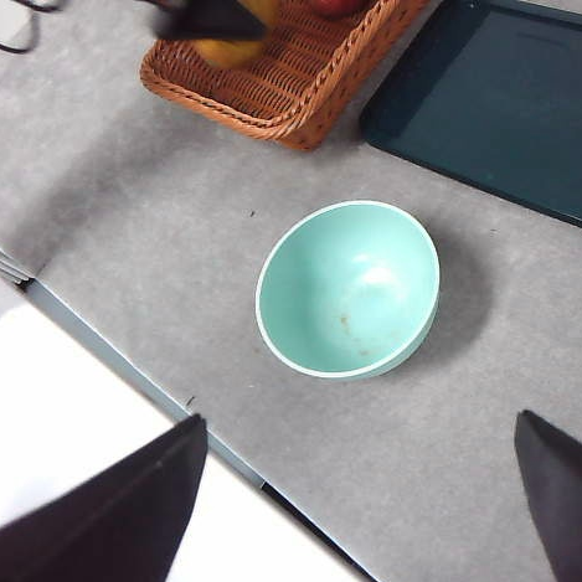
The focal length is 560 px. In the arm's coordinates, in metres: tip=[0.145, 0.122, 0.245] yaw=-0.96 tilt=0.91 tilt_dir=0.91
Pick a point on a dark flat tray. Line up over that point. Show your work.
Dark flat tray: at (550, 112)
Where the gripper would land: (501, 530)
Error right in the picture ~ 0.066 m
Error up in the picture ~ 0.279 m
Picture right, in the arm's axes = (cos(yaw), sin(yaw)) = (cos(-0.96), sin(-0.96)) = (0.574, -0.819)
Picture up, in the arm's axes = (-sin(yaw), cos(yaw)) = (0.819, 0.574)
Move = error right * picture right + error up * picture up = 0.066 * (0.574, -0.819) + 0.279 * (0.819, 0.574) = (0.266, 0.106) m
Goal = tip + move = (0.145, 0.122) + (0.266, 0.106) = (0.411, 0.228) m
Distance to move = sqrt(0.266**2 + 0.106**2) = 0.286 m
Lined up before the move (within 0.02 m)? 0.286 >= 0.02, so no
